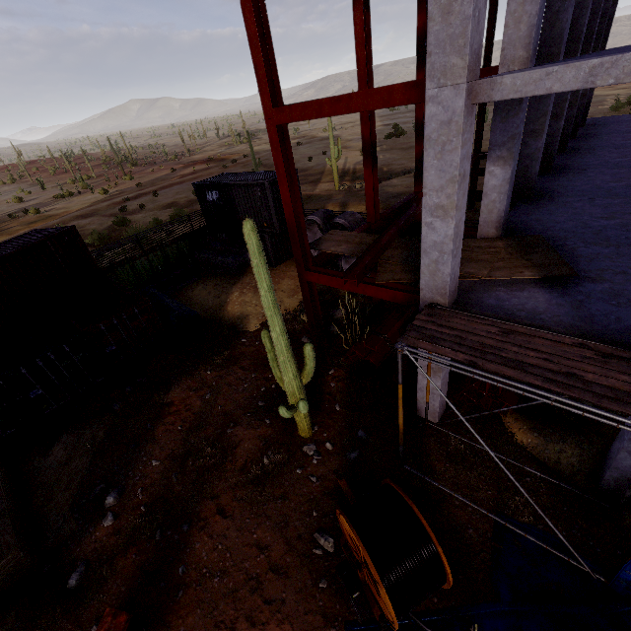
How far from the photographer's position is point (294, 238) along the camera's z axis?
8742 mm

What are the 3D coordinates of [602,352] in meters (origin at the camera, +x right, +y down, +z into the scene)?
(4.43, 0.57, 4.87)

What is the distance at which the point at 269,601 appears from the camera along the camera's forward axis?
622cm

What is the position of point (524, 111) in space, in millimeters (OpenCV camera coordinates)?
(5016, -4898, 7590)

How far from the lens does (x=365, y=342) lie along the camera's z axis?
10.5 m

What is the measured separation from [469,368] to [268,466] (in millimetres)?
6015

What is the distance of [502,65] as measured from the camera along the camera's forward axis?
282 inches

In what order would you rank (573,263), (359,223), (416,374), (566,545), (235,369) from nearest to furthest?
(566,545) < (573,263) < (416,374) < (235,369) < (359,223)

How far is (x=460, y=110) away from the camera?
478 cm

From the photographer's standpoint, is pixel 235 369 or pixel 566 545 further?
pixel 235 369

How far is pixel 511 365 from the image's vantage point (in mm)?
4938

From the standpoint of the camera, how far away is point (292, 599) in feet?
20.3

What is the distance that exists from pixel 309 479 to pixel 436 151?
7837 millimetres

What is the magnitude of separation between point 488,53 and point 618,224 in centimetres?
1308

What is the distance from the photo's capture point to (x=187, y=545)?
7.20 metres

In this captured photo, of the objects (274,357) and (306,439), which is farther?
(306,439)

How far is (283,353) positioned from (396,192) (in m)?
23.7

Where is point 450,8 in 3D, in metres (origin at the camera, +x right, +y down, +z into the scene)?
(1.82, -4.15, 4.26)

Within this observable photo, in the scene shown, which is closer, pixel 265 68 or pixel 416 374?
pixel 265 68

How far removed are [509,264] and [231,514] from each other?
9016 mm

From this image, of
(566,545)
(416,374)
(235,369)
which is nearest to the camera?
(566,545)

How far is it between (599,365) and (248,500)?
7.70 metres

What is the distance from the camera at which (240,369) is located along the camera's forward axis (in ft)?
39.7
